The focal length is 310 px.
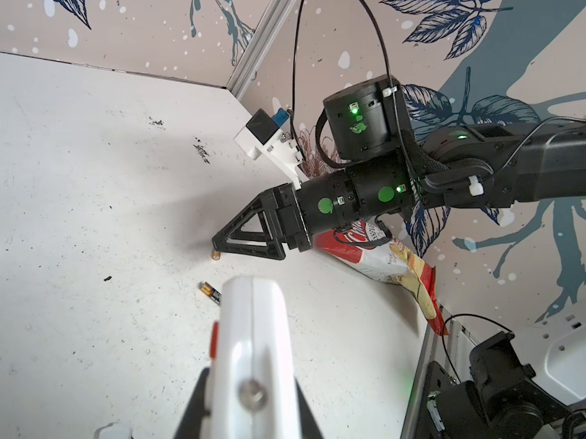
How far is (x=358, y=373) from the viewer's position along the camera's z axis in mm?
441

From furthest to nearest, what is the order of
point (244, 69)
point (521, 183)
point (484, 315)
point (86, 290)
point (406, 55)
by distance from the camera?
point (244, 69), point (484, 315), point (406, 55), point (521, 183), point (86, 290)

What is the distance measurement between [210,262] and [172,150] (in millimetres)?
210

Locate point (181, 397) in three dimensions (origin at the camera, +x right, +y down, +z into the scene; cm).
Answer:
(-10.0, 14.8, 26.8)

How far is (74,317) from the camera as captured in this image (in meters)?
0.24

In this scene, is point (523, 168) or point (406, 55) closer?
point (523, 168)

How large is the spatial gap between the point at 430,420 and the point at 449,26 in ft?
2.06

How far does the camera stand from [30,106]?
0.35 meters

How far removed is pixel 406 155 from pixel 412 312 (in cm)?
43.3

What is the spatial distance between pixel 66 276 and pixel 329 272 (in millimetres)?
402

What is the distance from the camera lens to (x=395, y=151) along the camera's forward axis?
1.033ft

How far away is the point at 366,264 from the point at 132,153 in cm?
42.0

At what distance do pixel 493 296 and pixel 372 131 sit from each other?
565 millimetres

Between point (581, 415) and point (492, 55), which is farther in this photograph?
point (581, 415)

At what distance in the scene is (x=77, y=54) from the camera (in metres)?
0.49

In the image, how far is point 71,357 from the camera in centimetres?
22.8

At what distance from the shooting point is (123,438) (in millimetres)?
222

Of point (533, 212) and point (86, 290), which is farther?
point (533, 212)

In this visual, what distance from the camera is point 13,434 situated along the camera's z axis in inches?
7.17

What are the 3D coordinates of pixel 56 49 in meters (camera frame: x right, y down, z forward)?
(-0.403, -0.272, 0.459)

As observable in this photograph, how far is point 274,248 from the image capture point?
1.025 feet

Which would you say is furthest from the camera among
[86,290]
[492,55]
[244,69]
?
[244,69]

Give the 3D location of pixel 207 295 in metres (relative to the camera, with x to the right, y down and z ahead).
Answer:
(-0.102, 0.083, 0.354)
